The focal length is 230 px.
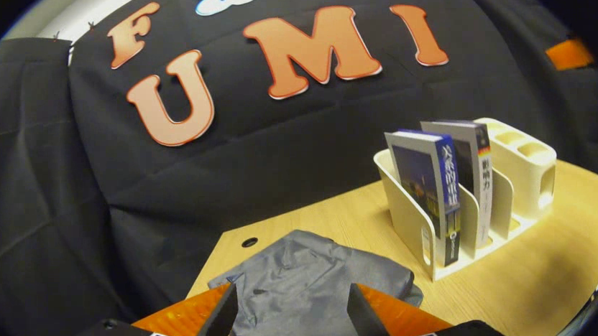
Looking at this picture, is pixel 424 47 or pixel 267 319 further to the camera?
pixel 424 47

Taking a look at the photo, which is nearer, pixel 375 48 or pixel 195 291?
pixel 195 291

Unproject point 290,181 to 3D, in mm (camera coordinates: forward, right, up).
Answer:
(772, -30, -50)

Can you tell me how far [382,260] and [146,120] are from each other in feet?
2.688

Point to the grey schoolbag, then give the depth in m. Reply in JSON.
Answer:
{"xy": [308, 300], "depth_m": 0.325}

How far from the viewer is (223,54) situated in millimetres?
609

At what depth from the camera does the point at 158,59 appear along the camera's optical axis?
591mm

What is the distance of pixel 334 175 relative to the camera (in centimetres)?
77.9

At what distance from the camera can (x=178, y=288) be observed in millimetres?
790

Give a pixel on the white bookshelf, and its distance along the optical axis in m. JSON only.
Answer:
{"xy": [405, 214], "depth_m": 0.386}

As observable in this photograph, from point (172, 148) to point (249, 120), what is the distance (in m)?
0.289

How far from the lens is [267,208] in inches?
31.40

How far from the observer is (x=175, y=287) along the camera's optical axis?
0.788 m

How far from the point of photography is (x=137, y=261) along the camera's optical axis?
0.749 metres

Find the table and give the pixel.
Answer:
[533,287]

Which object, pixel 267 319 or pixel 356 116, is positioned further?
pixel 356 116

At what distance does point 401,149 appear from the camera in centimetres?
39.5

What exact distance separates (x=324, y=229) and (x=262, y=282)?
268 millimetres

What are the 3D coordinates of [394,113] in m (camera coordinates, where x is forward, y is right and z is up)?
(0.732, 0.329, 0.223)

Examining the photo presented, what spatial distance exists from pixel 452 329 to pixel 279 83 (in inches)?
28.13
